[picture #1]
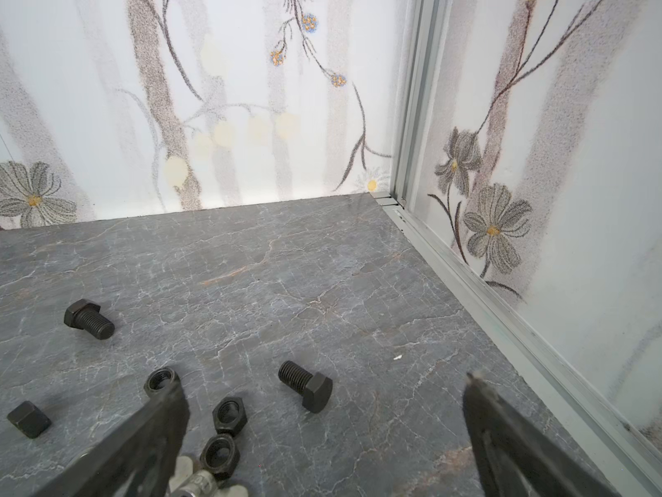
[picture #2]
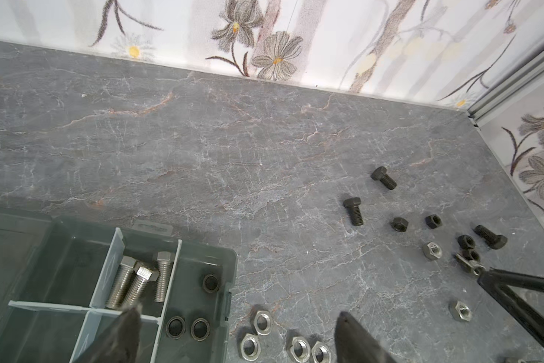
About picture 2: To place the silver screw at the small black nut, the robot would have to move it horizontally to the right in the image.
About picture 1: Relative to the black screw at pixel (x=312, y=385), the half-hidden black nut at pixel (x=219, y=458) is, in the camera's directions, 60 millimetres left, 35 millimetres down and 18 millimetres back.
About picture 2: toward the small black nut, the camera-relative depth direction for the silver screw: farther
